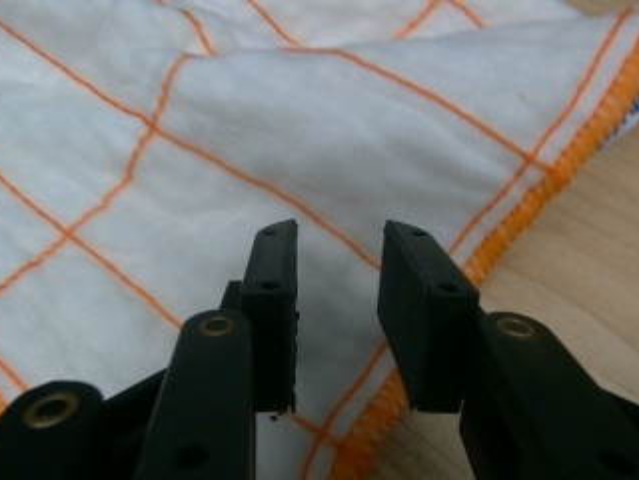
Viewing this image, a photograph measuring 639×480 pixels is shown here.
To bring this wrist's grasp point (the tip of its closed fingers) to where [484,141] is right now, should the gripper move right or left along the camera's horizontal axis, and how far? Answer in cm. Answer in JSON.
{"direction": "right", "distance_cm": 4.8}

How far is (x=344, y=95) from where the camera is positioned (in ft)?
0.479

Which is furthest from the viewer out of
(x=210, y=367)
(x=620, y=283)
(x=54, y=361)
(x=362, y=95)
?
(x=362, y=95)

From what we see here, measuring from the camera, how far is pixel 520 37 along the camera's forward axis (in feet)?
0.531

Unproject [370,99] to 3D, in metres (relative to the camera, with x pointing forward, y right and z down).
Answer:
(0.145, 0.017, -0.047)

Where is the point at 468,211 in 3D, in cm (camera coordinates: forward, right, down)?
(12.2, 4.1, -0.8)

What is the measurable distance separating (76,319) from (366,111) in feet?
0.346

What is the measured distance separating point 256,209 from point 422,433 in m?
0.075

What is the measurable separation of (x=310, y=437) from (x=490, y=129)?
105 millimetres

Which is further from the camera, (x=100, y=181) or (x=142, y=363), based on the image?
(x=100, y=181)

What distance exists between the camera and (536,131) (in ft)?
0.450

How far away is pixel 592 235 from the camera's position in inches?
5.23

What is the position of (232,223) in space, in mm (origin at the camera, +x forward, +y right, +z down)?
(129, -26, -5)

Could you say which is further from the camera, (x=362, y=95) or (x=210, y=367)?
(x=362, y=95)

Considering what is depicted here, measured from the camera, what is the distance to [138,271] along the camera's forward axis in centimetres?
12.1

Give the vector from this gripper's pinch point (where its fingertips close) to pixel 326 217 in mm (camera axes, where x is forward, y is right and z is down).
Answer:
(12, -1, -13)

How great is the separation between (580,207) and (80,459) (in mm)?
143

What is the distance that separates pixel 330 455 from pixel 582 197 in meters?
0.107

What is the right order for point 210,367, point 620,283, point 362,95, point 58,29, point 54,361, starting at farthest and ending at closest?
point 58,29
point 362,95
point 620,283
point 54,361
point 210,367

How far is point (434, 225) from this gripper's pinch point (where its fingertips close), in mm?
31

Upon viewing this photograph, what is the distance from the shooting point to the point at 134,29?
0.542 ft

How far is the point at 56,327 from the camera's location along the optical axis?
0.355 ft

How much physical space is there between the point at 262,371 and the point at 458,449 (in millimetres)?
57

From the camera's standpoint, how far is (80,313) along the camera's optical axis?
111mm

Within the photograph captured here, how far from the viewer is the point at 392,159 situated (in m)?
0.132

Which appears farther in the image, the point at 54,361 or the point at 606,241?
the point at 606,241

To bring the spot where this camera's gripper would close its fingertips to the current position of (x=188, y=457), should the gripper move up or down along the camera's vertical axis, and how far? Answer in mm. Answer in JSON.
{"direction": "down", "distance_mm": 18}
